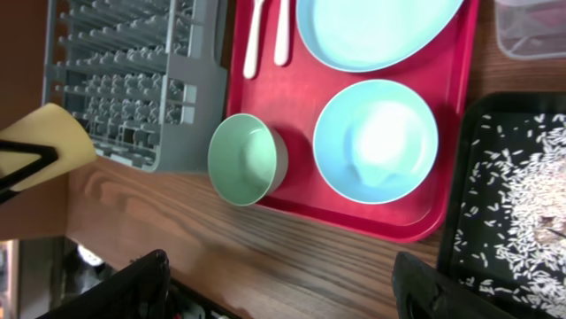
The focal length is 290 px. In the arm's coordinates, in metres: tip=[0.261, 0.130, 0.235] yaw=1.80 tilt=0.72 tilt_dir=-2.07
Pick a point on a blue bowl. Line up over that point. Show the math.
Blue bowl: pixel (376, 129)
Going straight down, the gripper lands at: (407, 198)
Gap right in the image ~ -0.031 m
Gap up in the image ~ 0.072 m
Image right, in the arm's axes = (cos(yaw), sin(yaw)) = (cos(1.80), sin(1.80)) = (-0.227, 0.974)
Image up, in the arm's axes = (-sin(yaw), cos(yaw)) = (-0.974, -0.227)
Move = gap right * image right + gap up * image up = -0.031 * (-0.227, 0.974) + 0.072 * (-0.974, -0.227) = (-0.063, -0.047) m
New position = tip + move = (0.261, 0.130) + (-0.063, -0.047) = (0.198, 0.083) m
Length of the move = sqrt((-0.063)**2 + (-0.047)**2) = 0.079 m
Lined up before the move (within 0.02 m)? 0.079 >= 0.02, so no
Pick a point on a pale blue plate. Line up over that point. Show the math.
Pale blue plate: pixel (363, 35)
Going straight down, the gripper lands at: (407, 198)
Gap right in the image ~ -0.045 m
Gap up in the image ~ 0.181 m
Image right, in the arm's axes = (cos(yaw), sin(yaw)) = (cos(1.80), sin(1.80)) = (-0.227, 0.974)
Image up, in the arm's axes = (-sin(yaw), cos(yaw)) = (-0.974, -0.227)
Move = gap right * image right + gap up * image up = -0.045 * (-0.227, 0.974) + 0.181 * (-0.974, -0.227) = (-0.166, -0.085) m
New position = tip + move = (0.261, 0.130) + (-0.166, -0.085) = (0.095, 0.045) m
Length of the move = sqrt((-0.166)**2 + (-0.085)**2) = 0.186 m
Lined up before the move (within 0.02 m)? 0.186 >= 0.02, so no
